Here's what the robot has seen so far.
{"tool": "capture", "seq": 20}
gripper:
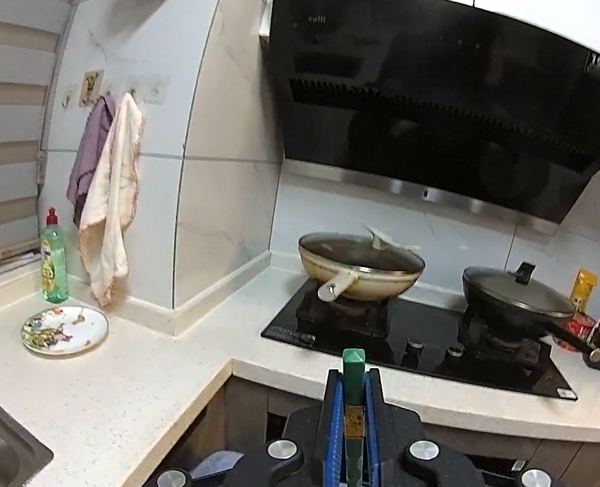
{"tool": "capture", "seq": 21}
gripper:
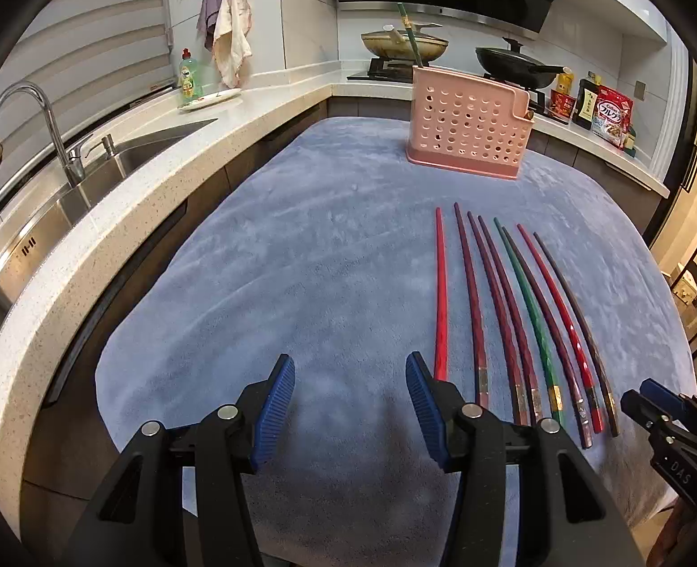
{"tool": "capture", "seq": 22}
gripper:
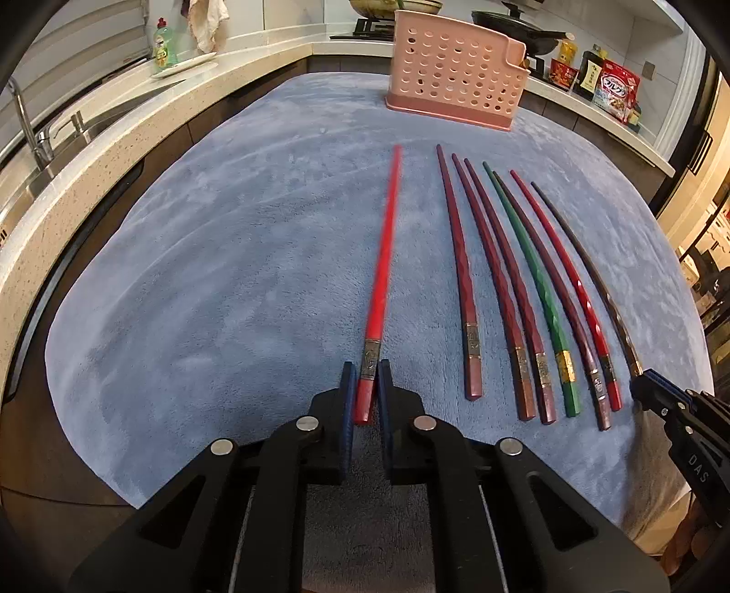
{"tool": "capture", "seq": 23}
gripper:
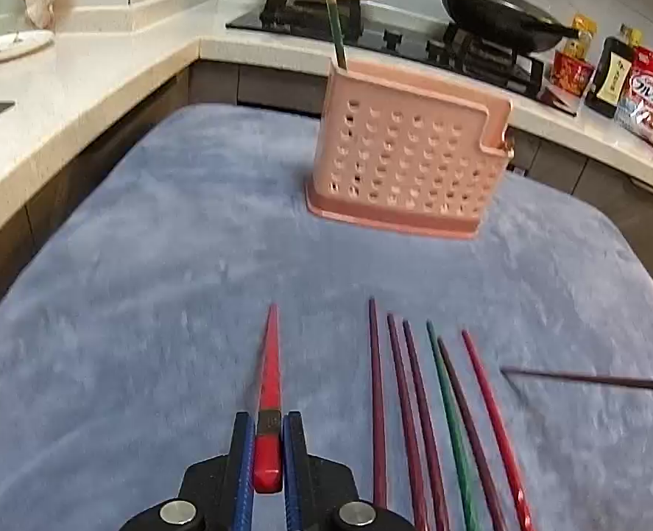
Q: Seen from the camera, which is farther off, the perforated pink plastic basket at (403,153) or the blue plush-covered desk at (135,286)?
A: perforated pink plastic basket
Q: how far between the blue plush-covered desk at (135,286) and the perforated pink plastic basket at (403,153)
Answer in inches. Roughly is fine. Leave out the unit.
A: 10
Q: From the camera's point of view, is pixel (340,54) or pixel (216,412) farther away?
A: pixel (340,54)
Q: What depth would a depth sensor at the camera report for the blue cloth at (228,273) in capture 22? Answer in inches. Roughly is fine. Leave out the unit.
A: 6
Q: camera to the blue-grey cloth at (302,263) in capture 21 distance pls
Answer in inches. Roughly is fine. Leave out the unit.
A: 9
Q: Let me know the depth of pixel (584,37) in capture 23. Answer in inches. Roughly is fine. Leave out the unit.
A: 43
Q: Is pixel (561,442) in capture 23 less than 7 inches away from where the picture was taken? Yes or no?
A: no
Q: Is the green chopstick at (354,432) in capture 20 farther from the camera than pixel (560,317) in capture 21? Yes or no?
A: no
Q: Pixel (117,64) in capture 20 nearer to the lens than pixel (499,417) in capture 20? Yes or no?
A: no
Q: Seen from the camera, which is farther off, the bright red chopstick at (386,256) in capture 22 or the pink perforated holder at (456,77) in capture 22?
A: pink perforated holder
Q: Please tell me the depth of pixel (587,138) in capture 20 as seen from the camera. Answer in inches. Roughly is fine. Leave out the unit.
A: 24
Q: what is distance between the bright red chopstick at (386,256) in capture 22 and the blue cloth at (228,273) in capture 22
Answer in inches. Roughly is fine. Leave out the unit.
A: 4
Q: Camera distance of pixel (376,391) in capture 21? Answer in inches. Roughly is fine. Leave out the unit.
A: 6
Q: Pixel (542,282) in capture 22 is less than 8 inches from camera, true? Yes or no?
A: yes
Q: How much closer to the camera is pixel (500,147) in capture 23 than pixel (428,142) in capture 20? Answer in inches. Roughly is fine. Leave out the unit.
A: 19
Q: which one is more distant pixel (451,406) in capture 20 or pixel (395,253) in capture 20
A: pixel (395,253) in capture 20
